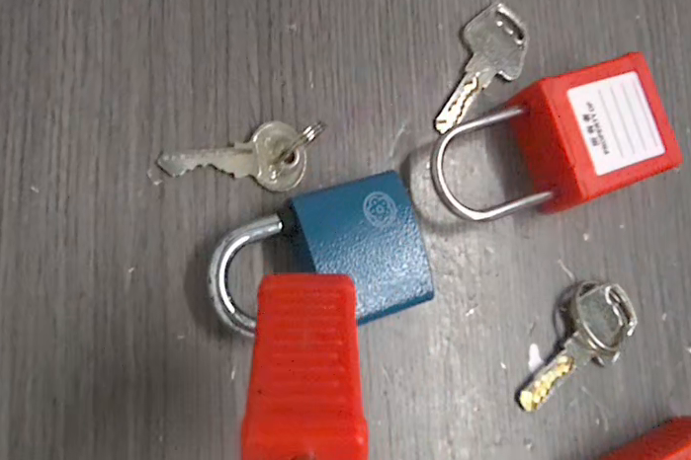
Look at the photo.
Prompt: Quick check: width of the red padlock seen at column 585, row 118 in m?
Response: 0.04 m

Prompt: Estimate the true distance between the red padlock seen at column 585, row 118 and the key seen at column 493, row 33.
A: 0.04 m B: 0.03 m
Response: A

Prompt: For the blue padlock seen at column 355, row 221 and the key seen at column 493, row 33, whose distance to the camera is larger?
A: the key B: the blue padlock
Response: A

Prompt: How long is it, the red padlock seen at column 585, row 118?
A: 0.08 m B: 0.16 m
Response: A

Prompt: Tell me the distance from the viewpoint to the red padlock seen at column 585, row 118.
A: 0.39 m B: 0.73 m C: 0.21 m
Response: C

